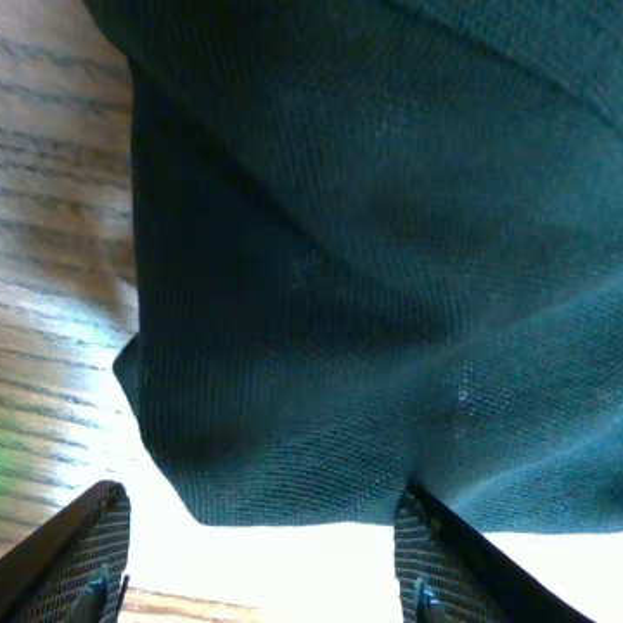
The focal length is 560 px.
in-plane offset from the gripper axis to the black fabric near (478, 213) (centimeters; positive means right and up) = [3.2, 4.9]
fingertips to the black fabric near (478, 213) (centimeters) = 6.0
